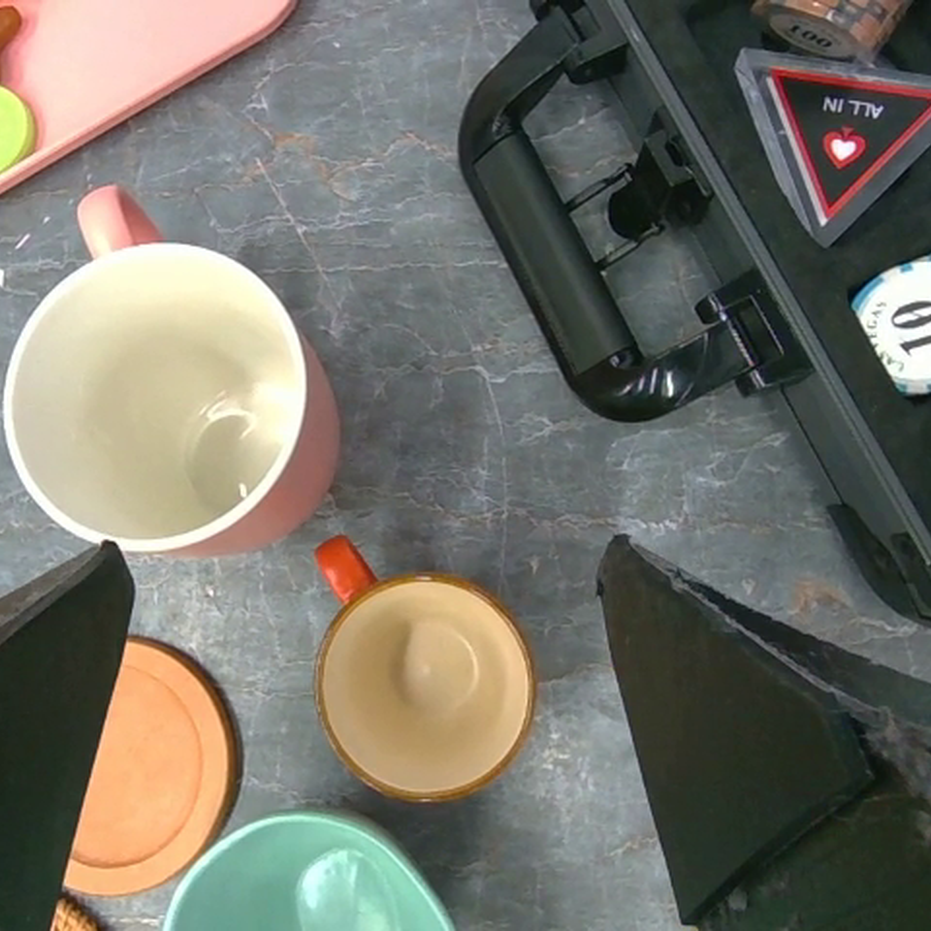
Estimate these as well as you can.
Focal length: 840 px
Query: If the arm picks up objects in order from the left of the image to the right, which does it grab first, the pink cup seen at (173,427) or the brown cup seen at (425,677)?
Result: the pink cup
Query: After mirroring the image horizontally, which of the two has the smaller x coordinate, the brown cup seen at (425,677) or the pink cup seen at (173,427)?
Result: the brown cup
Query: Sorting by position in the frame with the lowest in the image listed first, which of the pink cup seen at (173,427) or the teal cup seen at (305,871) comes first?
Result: the teal cup
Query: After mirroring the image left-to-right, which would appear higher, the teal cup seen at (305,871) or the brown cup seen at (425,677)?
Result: the brown cup
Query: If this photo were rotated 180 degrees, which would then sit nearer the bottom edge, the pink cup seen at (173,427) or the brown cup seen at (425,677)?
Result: the pink cup
